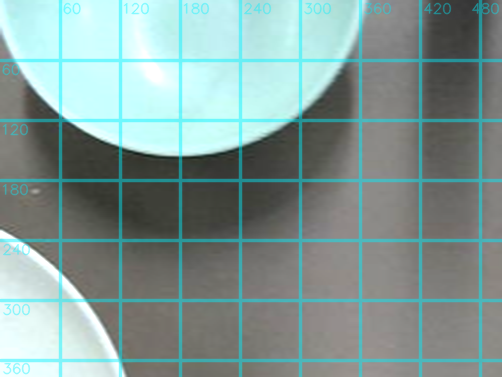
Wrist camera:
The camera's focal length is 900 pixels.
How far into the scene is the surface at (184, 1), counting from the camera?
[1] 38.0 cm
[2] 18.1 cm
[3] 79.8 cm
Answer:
[1] 38.0 cm
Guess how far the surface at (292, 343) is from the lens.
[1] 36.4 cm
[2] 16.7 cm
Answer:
[1] 36.4 cm
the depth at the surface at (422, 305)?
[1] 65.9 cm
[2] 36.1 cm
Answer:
[2] 36.1 cm
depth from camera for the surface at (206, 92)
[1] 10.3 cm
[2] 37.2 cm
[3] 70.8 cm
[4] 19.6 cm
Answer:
[2] 37.2 cm
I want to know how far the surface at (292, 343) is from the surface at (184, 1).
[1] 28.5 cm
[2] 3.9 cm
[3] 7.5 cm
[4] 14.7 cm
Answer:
[4] 14.7 cm
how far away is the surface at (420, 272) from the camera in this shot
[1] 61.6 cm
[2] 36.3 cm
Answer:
[2] 36.3 cm
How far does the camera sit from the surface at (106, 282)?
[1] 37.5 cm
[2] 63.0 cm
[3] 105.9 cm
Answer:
[1] 37.5 cm
